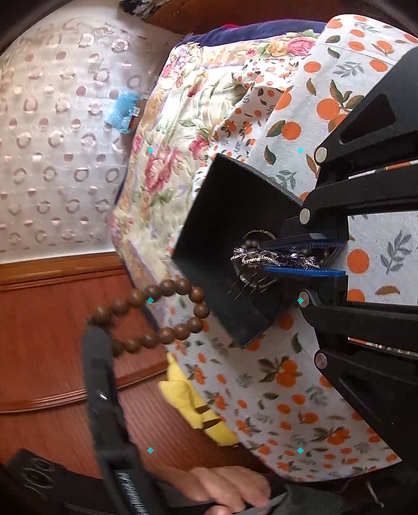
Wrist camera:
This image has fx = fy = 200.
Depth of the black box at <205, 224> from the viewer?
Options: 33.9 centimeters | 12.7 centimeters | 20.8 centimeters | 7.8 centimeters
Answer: 20.8 centimeters
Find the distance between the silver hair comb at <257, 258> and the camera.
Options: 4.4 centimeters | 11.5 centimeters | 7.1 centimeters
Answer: 11.5 centimeters
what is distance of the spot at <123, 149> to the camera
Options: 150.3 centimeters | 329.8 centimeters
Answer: 150.3 centimeters
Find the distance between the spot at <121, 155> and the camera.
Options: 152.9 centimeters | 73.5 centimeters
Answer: 152.9 centimeters
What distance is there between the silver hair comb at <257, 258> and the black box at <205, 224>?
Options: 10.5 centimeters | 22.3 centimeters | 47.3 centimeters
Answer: 10.5 centimeters
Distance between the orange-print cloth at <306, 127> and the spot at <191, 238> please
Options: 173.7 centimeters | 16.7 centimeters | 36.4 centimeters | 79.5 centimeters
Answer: 16.7 centimeters
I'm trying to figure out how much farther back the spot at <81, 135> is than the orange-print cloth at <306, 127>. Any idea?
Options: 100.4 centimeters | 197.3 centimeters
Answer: 100.4 centimeters
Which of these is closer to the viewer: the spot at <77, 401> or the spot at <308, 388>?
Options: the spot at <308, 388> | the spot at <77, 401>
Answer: the spot at <308, 388>
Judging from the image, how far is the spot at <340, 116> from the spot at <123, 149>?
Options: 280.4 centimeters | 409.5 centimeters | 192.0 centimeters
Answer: 192.0 centimeters
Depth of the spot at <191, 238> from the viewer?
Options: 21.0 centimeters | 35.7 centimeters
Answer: 21.0 centimeters
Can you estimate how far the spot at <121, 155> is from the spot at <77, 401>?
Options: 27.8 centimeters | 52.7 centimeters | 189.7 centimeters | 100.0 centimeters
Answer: 189.7 centimeters
